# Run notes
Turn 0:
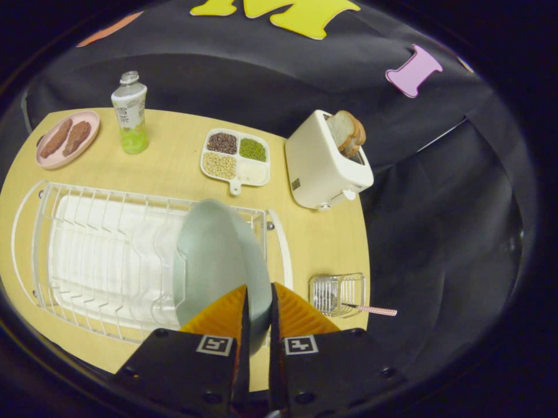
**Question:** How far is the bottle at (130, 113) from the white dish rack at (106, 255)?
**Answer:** 31 cm

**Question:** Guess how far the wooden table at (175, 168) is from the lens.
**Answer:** 37 cm

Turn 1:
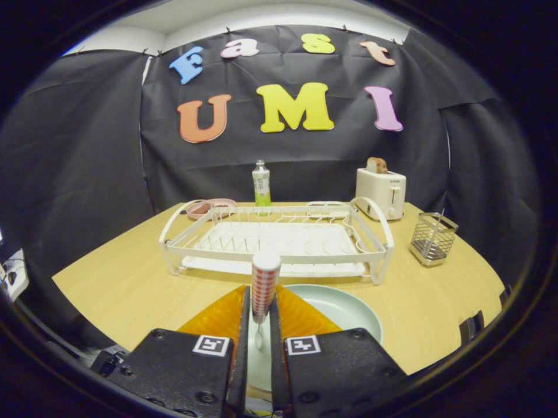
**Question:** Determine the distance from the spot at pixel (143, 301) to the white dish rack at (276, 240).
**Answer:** 35 cm

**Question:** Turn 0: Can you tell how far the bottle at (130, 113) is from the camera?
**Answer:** 21 cm

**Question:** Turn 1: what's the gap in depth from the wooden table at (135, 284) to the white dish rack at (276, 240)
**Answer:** 21 cm

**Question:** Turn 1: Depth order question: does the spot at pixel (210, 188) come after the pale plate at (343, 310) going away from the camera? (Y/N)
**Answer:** Y

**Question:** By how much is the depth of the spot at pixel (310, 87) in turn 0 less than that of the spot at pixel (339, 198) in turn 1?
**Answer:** 45 cm

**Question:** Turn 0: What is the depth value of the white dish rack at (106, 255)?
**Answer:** 22 cm

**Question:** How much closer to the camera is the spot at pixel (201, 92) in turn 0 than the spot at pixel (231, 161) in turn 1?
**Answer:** 47 cm

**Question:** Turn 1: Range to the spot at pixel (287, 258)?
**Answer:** 28 cm

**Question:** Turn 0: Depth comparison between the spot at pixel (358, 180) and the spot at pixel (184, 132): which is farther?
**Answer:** the spot at pixel (184, 132)

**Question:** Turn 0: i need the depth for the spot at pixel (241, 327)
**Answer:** 8 cm

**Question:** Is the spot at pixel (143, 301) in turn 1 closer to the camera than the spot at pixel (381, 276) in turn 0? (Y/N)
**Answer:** Y

